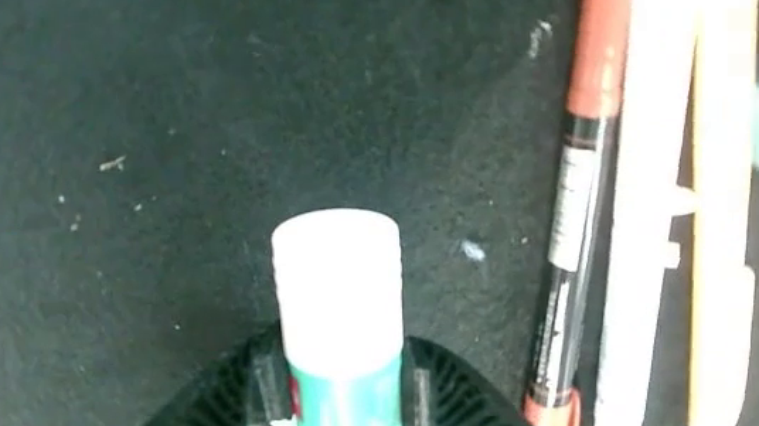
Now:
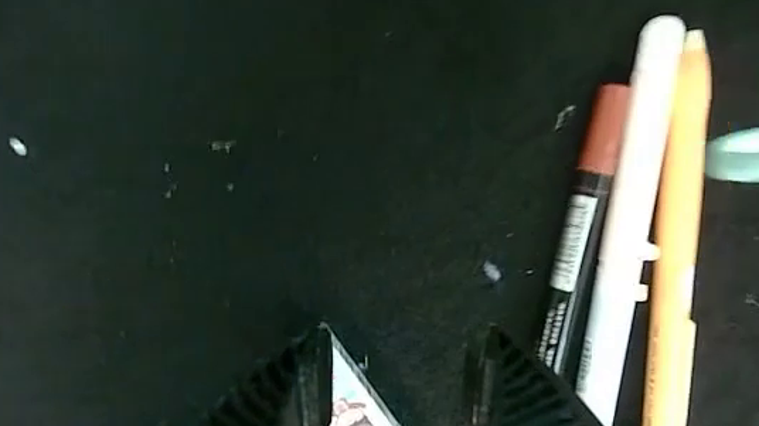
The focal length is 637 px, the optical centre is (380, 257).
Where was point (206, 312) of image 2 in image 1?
[155, 339]
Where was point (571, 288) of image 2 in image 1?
[573, 265]
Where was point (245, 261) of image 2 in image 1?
[180, 282]
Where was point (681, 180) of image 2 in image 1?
[721, 102]
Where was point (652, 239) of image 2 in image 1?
[683, 182]
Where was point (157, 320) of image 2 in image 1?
[109, 354]
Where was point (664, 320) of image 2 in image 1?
[706, 282]
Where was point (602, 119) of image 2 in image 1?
[595, 34]
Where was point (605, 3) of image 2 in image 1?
out of view
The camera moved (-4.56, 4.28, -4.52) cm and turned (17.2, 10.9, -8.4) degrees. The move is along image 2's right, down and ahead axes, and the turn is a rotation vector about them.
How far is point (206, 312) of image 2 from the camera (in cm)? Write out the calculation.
In image 1: (155, 339)
Lens distortion: small
Without the rotation = (155, 339) rotated by (-17.2, -10.9, 8.4) degrees = (-49, 515)
Shift in x = -49 - 206 = -255 px
Pixels from centre = -49 - 380 = -429 px
Depth = (focal length * move right - pixels from centre * move ahead) / shift = (637 * (-4.56) - (-429) * (-4.52)) / (-255) = (-2904.72 - 1939.08) / (-255) = -4843.8 / (-255) = 19.0 cm
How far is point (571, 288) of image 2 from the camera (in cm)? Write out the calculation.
In image 1: (573, 265)
Lens distortion: small
Without the rotation = (573, 265) rotated by (-17.2, -10.9, 8.4) degrees = (435, 479)
Shift in y = 479 - 288 = 191 px
Pixels from centre = 479 - 257 = 222 px
Depth = (focal length * move down - pixels from centre * move ahead) / shift = (637 * 4.28 - 222 * (-4.52)) / 191 = (2726.36 - (-1003.44)) / 191 = 3729.8 / 191 = 19.5 cm
